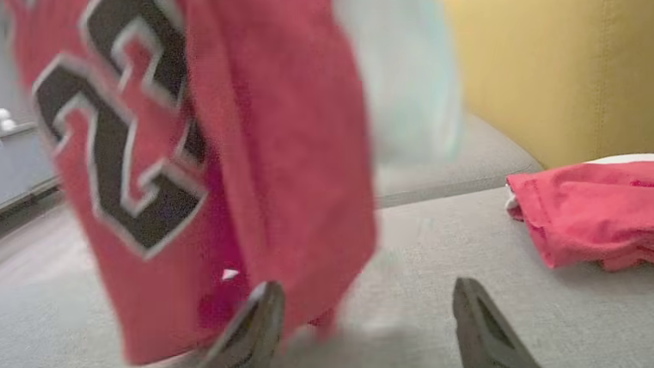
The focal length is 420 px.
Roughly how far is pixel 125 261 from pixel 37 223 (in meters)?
2.774

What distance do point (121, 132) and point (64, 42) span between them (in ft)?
0.133

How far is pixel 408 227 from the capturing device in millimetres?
414

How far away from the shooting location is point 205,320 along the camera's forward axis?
0.793ft

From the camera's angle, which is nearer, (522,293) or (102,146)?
(102,146)

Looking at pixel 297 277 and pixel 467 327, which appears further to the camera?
pixel 297 277

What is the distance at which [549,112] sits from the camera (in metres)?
0.683

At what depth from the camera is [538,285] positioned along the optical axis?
0.277 m

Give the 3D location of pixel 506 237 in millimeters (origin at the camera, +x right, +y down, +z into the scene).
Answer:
(154, 45, 350)

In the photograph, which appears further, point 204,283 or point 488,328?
point 204,283

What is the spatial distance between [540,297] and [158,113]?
24.9cm

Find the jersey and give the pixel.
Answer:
(190,130)

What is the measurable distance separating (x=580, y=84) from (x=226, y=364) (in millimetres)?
664

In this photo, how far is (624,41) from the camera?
1.770 ft

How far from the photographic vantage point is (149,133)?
205 millimetres

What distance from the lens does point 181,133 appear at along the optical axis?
0.210 meters

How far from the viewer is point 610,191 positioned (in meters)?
0.286

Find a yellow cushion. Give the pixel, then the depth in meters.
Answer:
(620, 46), 0.543 meters

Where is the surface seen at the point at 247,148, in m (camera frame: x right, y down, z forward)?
(-0.036, -0.016, 0.204)
